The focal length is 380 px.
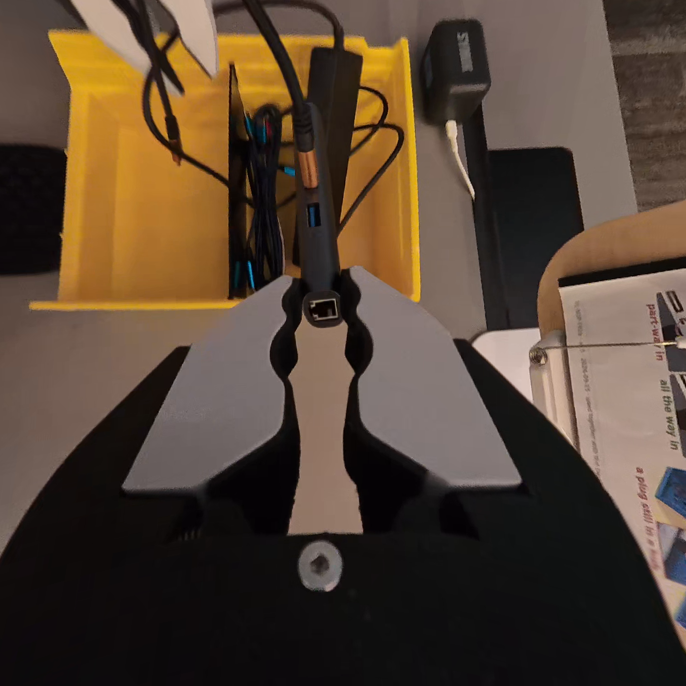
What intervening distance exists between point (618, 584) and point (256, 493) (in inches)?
2.21

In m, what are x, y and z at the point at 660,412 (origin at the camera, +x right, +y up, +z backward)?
(0.162, -0.032, -0.209)

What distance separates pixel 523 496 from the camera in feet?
0.220

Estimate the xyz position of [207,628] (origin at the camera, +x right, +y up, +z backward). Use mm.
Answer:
(-16, -33, -49)

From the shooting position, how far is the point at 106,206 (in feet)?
1.121

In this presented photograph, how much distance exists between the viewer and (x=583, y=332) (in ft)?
0.771

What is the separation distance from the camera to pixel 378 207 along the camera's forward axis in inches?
14.37

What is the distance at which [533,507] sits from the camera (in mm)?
66

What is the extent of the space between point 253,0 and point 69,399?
0.365 m

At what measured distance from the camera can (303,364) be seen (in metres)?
0.377

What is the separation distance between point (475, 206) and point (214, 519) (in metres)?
0.406

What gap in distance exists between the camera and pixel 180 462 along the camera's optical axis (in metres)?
0.069

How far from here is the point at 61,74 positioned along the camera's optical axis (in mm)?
351

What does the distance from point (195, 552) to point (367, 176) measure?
1.255 feet

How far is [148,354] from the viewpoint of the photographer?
36.4cm

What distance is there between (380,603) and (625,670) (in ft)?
0.087

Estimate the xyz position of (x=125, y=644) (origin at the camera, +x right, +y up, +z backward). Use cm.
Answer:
(-2.5, -3.3, -4.7)
